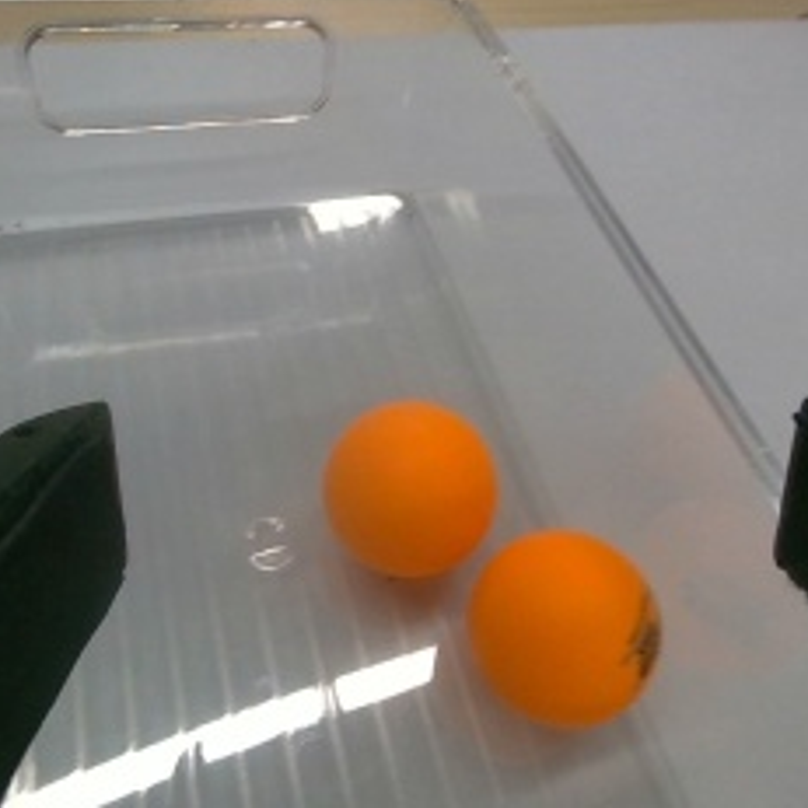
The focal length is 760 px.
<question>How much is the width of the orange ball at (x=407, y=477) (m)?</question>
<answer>0.039</answer>
